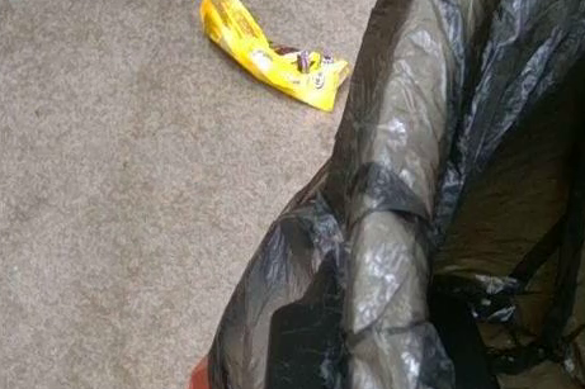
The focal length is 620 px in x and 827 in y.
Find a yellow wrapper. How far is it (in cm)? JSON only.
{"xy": [307, 76], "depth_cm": 66.6}
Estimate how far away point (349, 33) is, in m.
0.731
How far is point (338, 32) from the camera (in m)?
0.729
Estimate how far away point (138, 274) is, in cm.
53.8
